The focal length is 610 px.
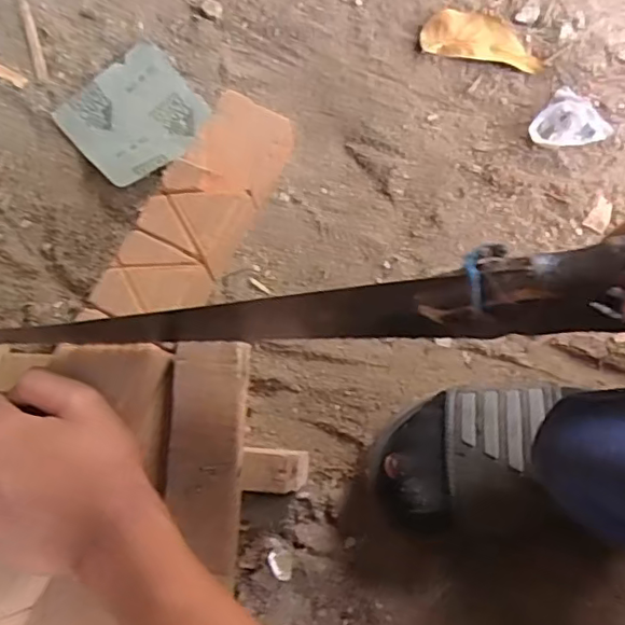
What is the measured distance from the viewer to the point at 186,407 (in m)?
0.367

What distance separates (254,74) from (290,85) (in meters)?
0.035

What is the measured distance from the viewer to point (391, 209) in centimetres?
52.4

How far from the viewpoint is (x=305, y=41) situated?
0.561 m

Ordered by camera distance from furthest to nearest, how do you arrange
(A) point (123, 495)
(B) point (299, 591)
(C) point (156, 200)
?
(B) point (299, 591) → (C) point (156, 200) → (A) point (123, 495)

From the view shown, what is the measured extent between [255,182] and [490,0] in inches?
12.80

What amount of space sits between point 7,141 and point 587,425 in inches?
20.75

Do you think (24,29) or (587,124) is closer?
(587,124)

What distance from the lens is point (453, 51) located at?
53.7cm

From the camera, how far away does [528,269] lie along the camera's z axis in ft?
0.845

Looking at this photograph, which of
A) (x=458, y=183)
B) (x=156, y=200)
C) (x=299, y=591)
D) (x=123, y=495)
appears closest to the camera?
(x=123, y=495)

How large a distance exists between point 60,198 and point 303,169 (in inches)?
8.49

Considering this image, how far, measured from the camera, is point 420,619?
17.71 inches

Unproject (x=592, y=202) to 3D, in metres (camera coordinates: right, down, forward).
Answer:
(0.234, -0.092, 0.511)

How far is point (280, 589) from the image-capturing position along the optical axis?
467 millimetres

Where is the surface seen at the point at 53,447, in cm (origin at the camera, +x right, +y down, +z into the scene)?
(-12.7, 6.6, 30.0)

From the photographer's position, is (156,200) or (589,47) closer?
(156,200)

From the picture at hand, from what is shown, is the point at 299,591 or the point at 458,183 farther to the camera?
the point at 458,183

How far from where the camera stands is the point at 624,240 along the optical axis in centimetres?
24.5

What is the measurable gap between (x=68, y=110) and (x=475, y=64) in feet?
1.197

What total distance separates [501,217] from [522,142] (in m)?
0.067

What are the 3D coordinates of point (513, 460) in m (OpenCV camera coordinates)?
(0.132, 0.098, 0.403)

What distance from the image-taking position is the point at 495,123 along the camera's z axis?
531 millimetres
